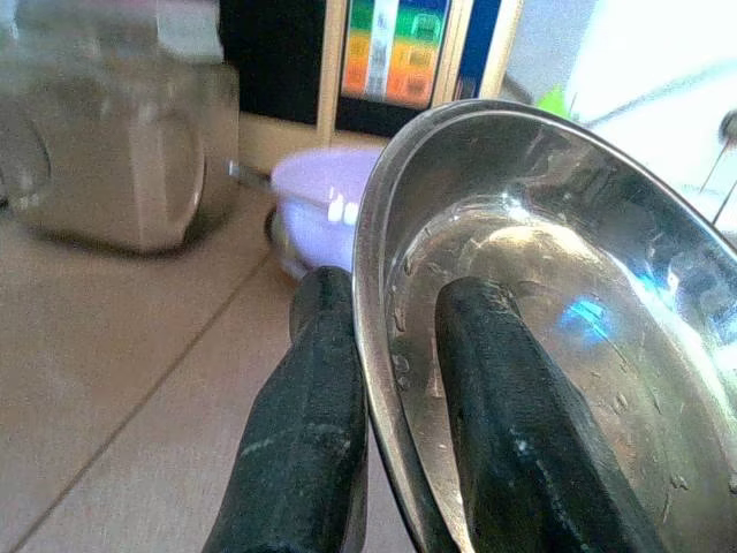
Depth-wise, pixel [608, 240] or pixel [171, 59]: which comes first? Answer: pixel [608, 240]
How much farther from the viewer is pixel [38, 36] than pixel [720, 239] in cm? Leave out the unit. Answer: 6.0
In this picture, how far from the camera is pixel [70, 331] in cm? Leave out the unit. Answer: 23.1
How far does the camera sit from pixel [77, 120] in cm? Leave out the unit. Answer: 24.4
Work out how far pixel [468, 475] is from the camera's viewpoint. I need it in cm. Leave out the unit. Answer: 6.3
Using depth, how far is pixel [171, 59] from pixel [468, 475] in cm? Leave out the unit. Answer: 25.9
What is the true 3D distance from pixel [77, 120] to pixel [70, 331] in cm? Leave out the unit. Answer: 11.1
